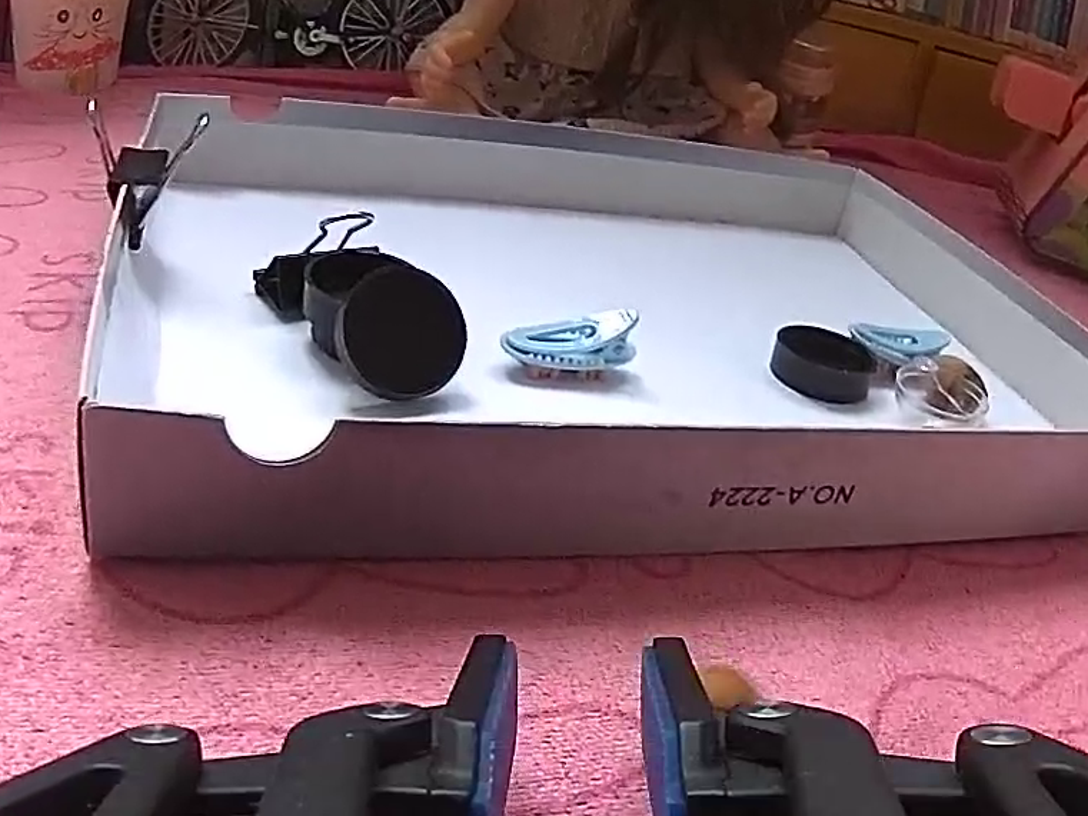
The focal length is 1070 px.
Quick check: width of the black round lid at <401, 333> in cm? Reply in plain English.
Close to 3.4cm.
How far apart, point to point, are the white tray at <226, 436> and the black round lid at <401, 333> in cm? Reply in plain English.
~8.2cm
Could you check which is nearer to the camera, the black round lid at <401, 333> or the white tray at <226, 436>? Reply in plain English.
I'd say the white tray.
